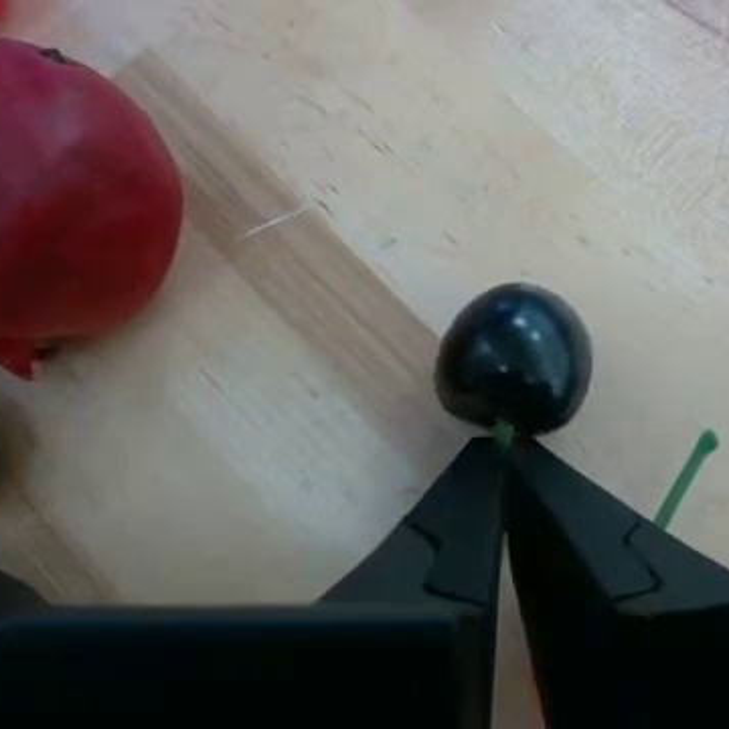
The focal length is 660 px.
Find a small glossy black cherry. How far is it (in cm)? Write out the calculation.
Pixel: (513, 355)
Opposite edges: (441, 344), (591, 370)
Size in the image = sqrt((591 - 441)^2 + (370 - 344)^2) = 152 px
True size: about 2.4 cm
Distance from the camera = focal length * true size / size in the image = 660 * 2.4 / 152 = 10.4 cm
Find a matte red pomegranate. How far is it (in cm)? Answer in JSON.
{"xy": [11, 193], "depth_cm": 9.2}
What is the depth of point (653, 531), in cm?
7.2
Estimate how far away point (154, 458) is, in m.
0.119
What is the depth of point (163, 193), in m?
0.110
